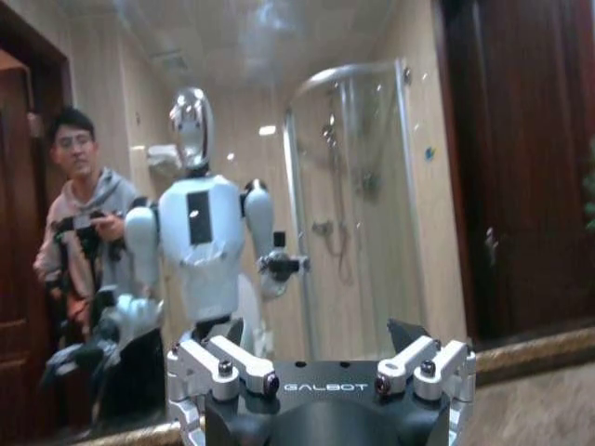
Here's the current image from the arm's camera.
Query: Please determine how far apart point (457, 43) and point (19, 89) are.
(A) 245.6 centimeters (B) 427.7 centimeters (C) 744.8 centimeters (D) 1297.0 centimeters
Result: (A) 245.6 centimeters
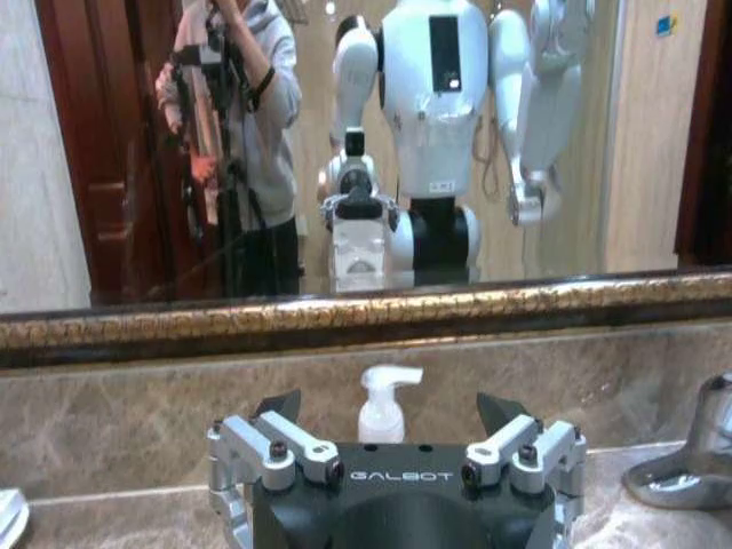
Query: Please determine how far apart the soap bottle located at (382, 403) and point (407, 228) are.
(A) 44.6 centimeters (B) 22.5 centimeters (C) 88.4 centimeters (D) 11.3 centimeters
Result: (A) 44.6 centimeters
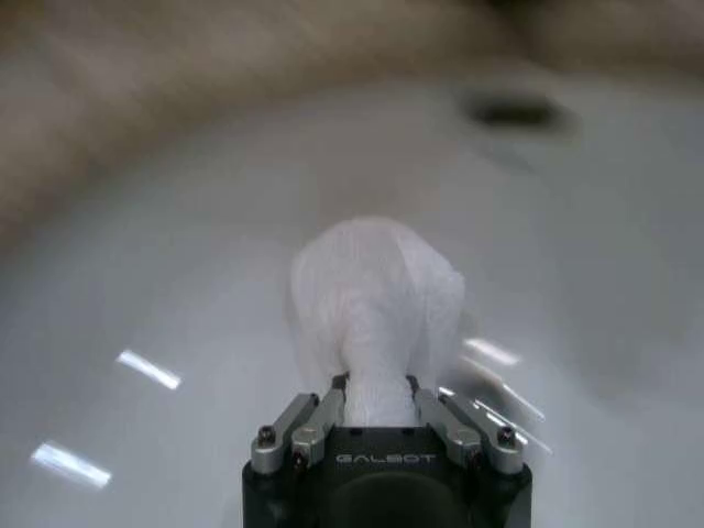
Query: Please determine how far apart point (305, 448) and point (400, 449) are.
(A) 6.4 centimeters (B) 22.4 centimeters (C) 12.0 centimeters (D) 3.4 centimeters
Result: (D) 3.4 centimeters
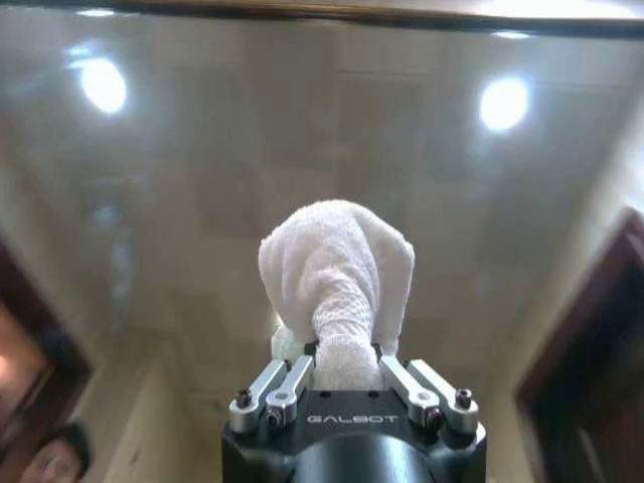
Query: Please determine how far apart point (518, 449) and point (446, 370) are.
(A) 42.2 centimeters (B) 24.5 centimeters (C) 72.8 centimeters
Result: (A) 42.2 centimeters
